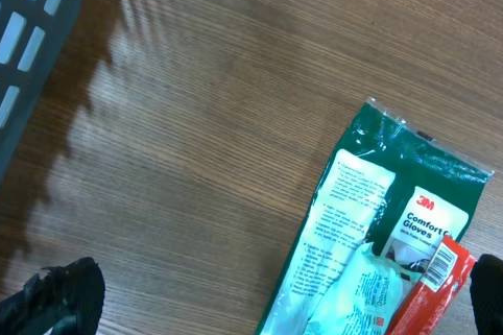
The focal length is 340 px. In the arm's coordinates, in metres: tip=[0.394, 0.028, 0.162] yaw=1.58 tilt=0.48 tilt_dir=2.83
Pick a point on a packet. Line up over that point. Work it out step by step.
Packet: pixel (427, 302)
Going straight down, the gripper lands at: (257, 198)
Error right in the image ~ 0.116 m
Error up in the image ~ -0.068 m
Image right, in the arm's axes = (cos(yaw), sin(yaw)) = (cos(1.58), sin(1.58)) = (-0.009, 1.000)
Image up, in the arm's axes = (-sin(yaw), cos(yaw)) = (-1.000, -0.009)
Move = error right * image right + error up * image up = 0.116 * (-0.009, 1.000) + (-0.068) * (-1.000, -0.009) = (0.067, 0.117) m
Goal = tip + move = (0.394, 0.028) + (0.067, 0.117) = (0.461, 0.145) m
Length of the move = sqrt(0.067**2 + 0.117**2) = 0.135 m
Already lined up (within 0.02 m)? 0.135 >= 0.02, so no
